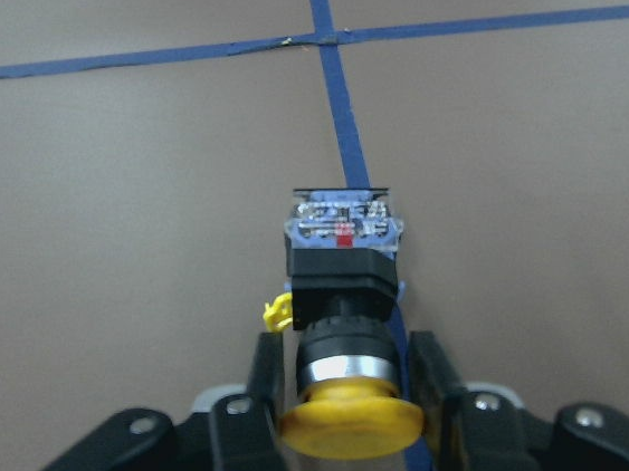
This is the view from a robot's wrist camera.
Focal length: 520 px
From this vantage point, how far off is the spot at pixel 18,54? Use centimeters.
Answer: approx. 26.9 cm
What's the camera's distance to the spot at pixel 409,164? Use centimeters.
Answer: approx. 23.2 cm
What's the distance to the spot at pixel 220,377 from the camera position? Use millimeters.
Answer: approx. 183 mm
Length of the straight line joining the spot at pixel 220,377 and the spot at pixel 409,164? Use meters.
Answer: approx. 0.121 m
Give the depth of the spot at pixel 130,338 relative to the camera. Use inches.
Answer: approx. 7.5 in
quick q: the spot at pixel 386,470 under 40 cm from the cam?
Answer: yes
